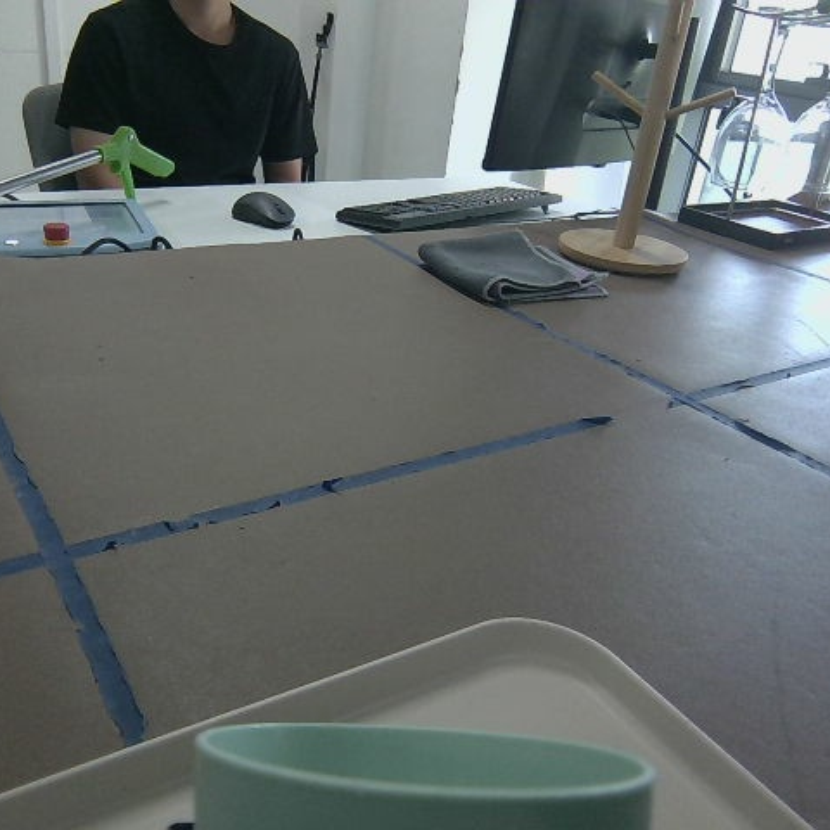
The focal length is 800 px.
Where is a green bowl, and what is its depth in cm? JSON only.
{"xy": [265, 777], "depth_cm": 16.1}
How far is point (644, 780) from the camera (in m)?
0.190
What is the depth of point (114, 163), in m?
1.197
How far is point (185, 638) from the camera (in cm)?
29.3
